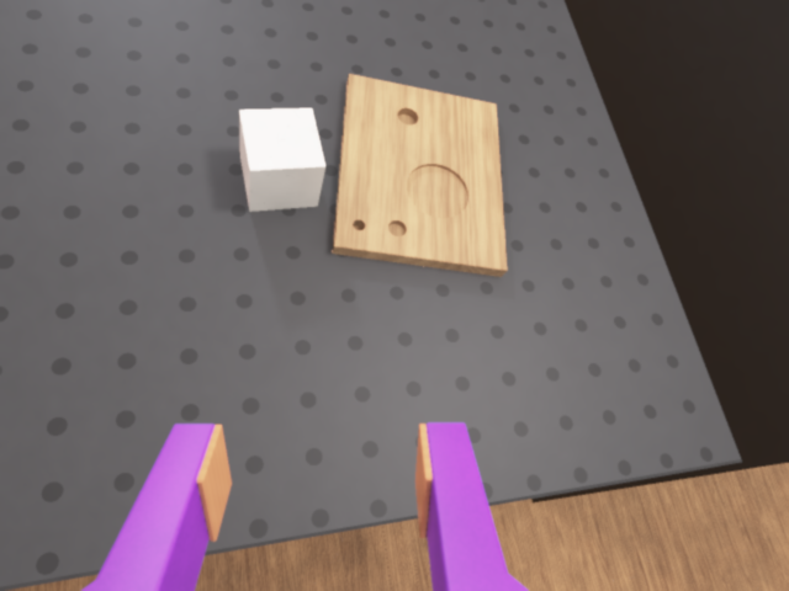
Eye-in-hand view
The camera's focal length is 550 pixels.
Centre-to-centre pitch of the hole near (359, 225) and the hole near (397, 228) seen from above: 27mm
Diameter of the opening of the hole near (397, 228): 13mm
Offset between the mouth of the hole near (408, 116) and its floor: 8mm
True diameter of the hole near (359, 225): 9mm
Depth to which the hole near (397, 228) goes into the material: 5mm
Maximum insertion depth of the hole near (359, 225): 8mm
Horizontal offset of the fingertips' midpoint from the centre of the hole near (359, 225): 185mm
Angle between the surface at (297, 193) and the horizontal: 90°
